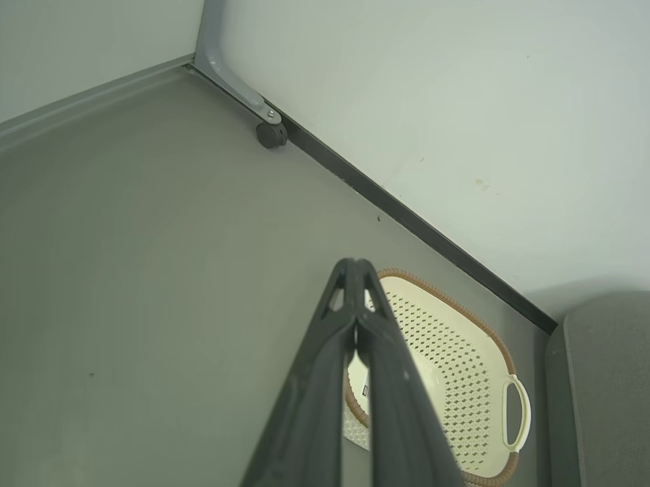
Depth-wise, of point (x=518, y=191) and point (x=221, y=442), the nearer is point (x=221, y=442).
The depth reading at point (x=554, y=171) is 59.2 cm.
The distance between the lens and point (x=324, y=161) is 78.3 cm.
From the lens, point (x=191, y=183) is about 61.0 cm away.
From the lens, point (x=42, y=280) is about 43.1 cm away.
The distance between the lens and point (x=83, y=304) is 43.7 cm.
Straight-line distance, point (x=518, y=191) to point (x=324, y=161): 42.7 cm.
